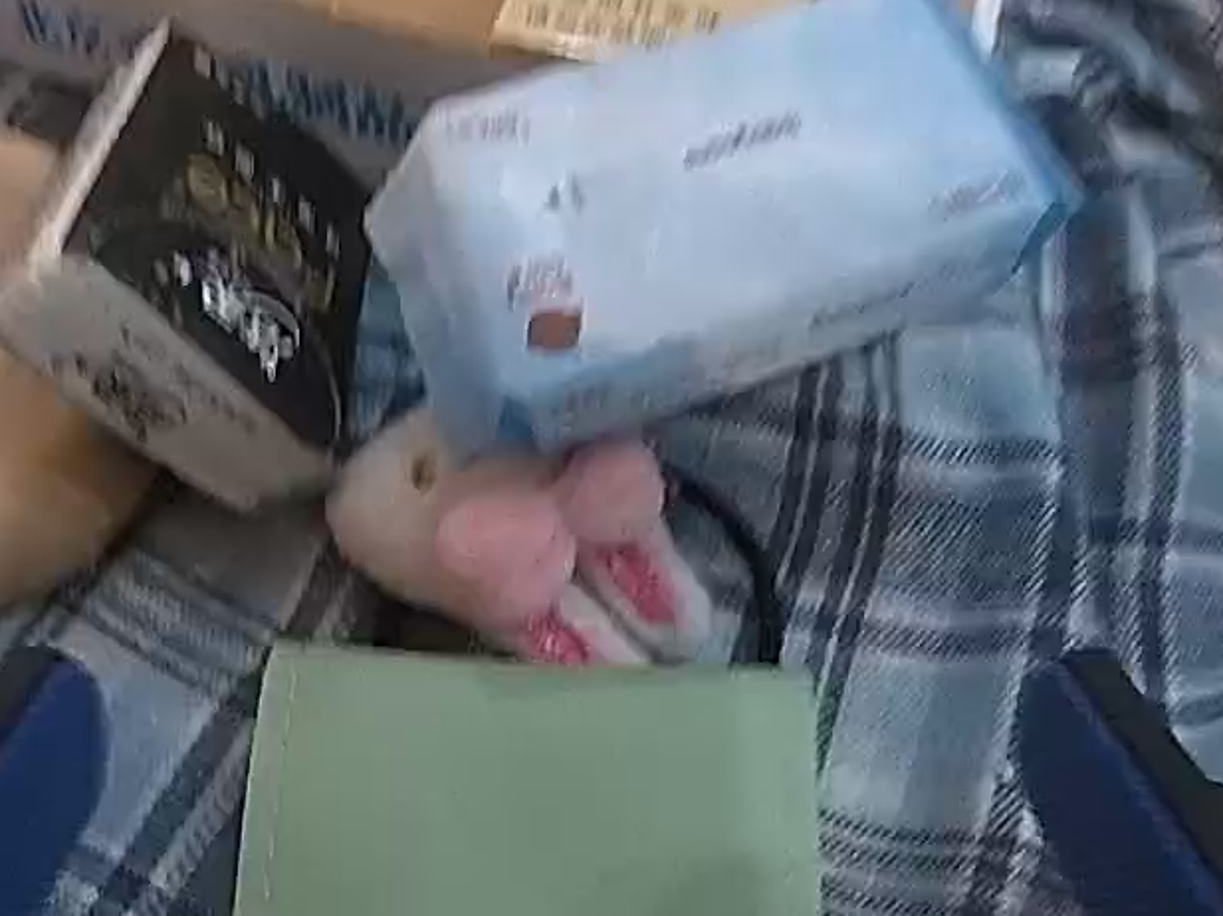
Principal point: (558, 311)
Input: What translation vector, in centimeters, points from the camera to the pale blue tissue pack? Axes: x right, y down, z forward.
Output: (0.8, -0.9, 14.1)
